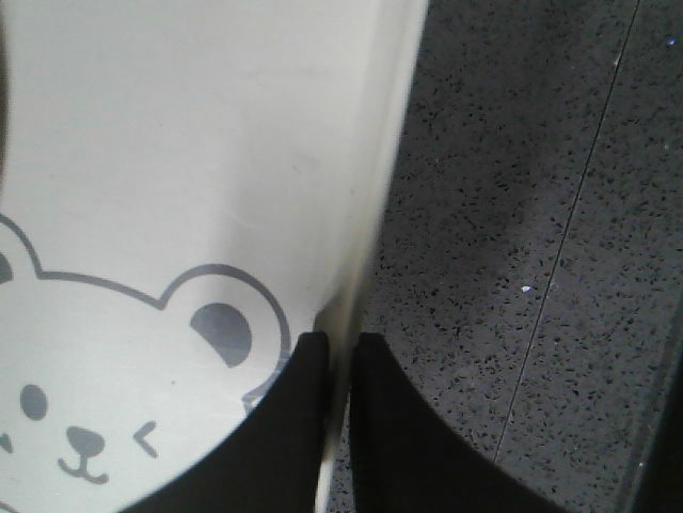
Which is further into the scene, the point at (171, 214) or the point at (444, 271)?
A: the point at (171, 214)
B: the point at (444, 271)
B
What's the distance between the point at (607, 173) and the point at (506, 464)?
A: 14 centimetres
B: 29 centimetres
C: 60 centimetres
D: 7 centimetres
A
Tell me the distance from the viewpoint to the point at (306, 426).
A: 31 centimetres
B: 16 centimetres
C: 8 centimetres
C
Which one is closer up, the point at (141, 292) or the point at (506, 464)?
A: the point at (141, 292)
B: the point at (506, 464)
A
What depth does the camera see the point at (469, 351) at?
A: 12 centimetres
B: 24 centimetres
B
What's the straight distance from the point at (444, 271) over to the point at (141, 292)?
A: 9 centimetres
B: 24 centimetres
C: 15 centimetres
C
